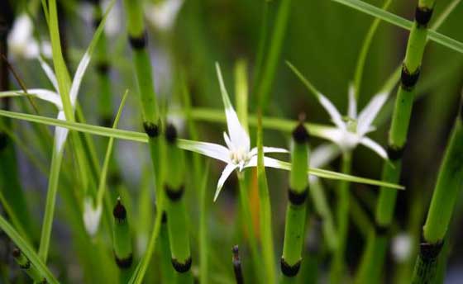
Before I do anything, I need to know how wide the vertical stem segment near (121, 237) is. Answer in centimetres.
It's about 1.0cm across.
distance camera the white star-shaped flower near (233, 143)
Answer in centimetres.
Depth: 49.4cm.
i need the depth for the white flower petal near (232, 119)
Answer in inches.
19.6in from the camera.
